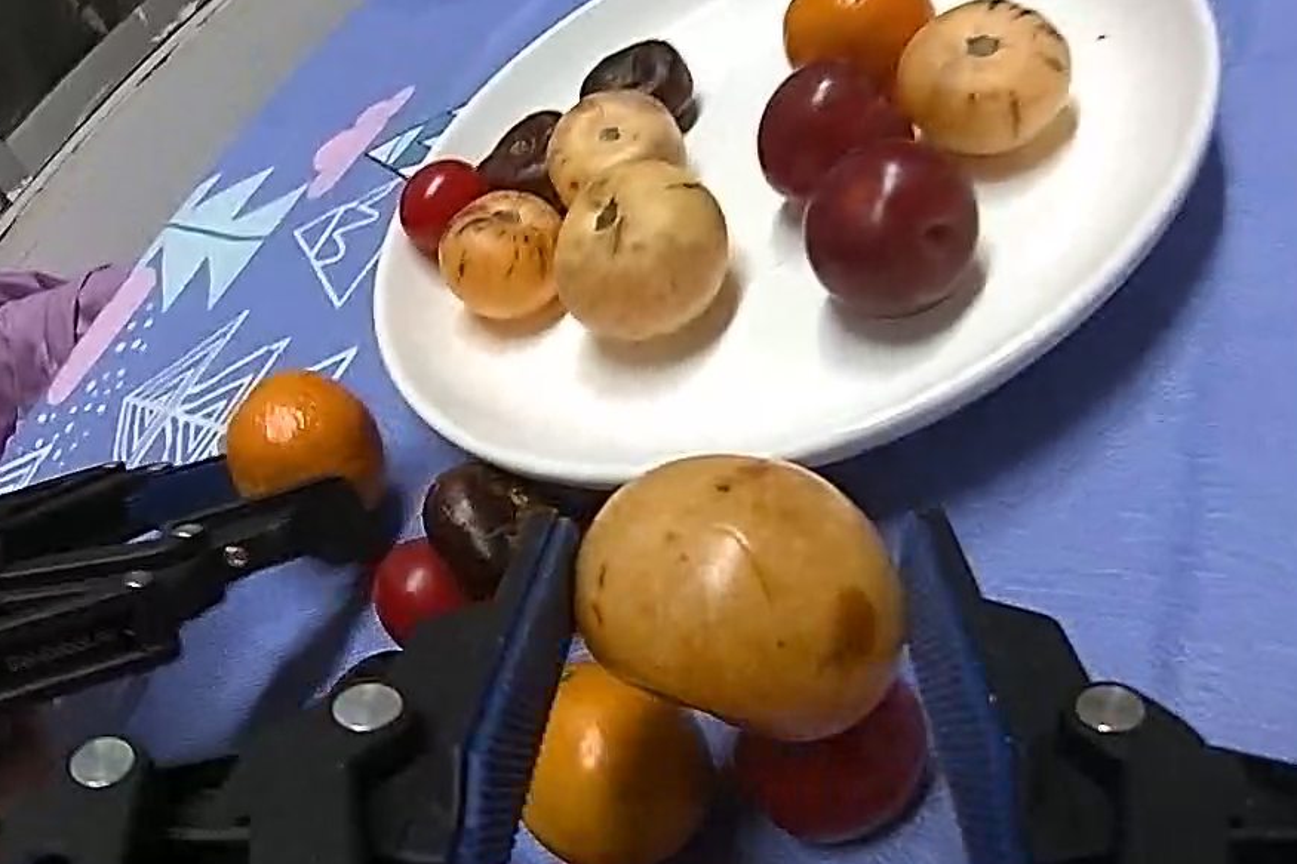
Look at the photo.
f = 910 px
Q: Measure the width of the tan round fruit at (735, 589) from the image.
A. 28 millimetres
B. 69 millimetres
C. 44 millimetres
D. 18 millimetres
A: C.
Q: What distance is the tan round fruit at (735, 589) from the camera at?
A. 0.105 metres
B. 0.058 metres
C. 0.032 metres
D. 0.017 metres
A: A.
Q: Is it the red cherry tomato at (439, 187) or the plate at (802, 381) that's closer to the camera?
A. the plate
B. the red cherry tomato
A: A.
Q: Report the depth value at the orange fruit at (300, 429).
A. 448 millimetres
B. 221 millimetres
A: B.
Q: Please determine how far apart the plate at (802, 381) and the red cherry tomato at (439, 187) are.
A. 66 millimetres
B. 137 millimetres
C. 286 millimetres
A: B.
